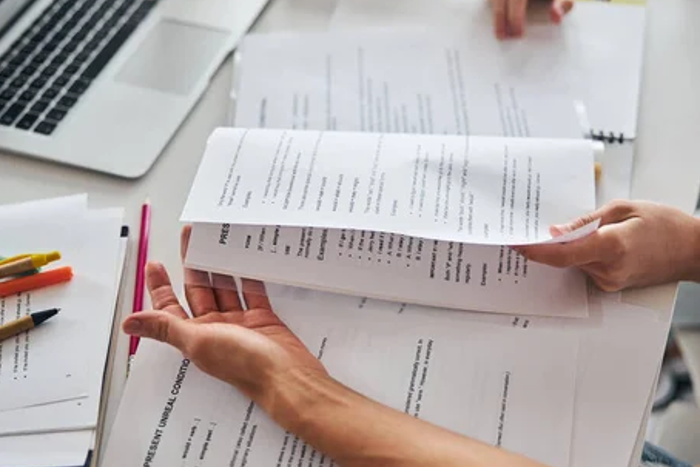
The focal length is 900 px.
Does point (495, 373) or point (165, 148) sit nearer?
point (495, 373)

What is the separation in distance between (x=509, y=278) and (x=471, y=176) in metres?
0.10

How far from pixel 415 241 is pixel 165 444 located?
25cm

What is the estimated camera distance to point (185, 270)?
73cm

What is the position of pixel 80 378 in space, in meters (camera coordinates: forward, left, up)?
(0.67, 0.20, -0.11)

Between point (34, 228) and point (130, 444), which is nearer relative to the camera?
point (130, 444)

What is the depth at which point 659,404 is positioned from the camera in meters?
1.37

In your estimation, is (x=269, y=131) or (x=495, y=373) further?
(x=269, y=131)

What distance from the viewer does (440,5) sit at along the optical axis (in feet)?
3.32

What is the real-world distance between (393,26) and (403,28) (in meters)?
0.02

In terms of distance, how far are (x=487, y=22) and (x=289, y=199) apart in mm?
380

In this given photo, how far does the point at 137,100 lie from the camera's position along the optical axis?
913mm

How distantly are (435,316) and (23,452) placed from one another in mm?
314

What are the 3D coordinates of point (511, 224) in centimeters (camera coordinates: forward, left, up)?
(72, -13, 1)

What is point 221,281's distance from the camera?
2.37 feet

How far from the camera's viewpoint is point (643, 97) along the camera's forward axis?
893 millimetres

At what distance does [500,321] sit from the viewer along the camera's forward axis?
2.28 feet

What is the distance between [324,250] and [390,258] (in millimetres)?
53

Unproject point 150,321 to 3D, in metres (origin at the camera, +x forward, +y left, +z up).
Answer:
(0.67, 0.15, -0.07)

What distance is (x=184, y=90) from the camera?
922 millimetres

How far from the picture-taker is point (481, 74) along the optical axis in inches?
35.9
